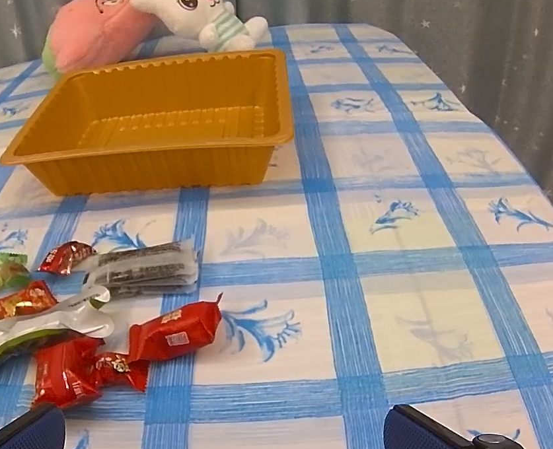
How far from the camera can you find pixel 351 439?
257mm

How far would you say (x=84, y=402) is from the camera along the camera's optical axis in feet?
0.864

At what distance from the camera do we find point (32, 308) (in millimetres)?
327

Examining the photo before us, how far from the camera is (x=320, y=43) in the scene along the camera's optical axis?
2.601 ft

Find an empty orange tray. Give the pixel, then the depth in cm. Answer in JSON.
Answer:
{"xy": [160, 173], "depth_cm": 44.5}

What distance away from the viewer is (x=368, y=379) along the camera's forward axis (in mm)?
290

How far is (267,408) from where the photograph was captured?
276mm

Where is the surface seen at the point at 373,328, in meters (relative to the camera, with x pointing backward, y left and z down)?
(-0.322, -0.066, 0.068)

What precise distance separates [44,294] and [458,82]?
3.117 ft

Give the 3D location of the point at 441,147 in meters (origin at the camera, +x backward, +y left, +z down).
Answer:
(-0.512, -0.178, -0.086)

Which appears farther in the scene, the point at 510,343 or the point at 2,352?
the point at 510,343

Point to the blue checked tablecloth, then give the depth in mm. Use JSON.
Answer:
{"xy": [423, 263], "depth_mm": 371}

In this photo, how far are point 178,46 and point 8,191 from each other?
456mm

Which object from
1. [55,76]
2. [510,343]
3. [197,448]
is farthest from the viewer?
[55,76]

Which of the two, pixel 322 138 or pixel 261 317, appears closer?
pixel 261 317

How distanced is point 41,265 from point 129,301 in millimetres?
87

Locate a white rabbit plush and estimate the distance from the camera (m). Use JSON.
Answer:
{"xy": [203, 8], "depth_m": 0.652}

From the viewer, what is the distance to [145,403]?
0.279 meters

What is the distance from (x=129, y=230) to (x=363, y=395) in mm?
246

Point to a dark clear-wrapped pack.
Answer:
(147, 266)

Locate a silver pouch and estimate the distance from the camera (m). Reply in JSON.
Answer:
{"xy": [41, 332], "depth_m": 0.294}

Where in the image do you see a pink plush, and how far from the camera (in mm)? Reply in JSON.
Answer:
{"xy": [97, 25], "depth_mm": 659}

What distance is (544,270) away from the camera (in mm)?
359
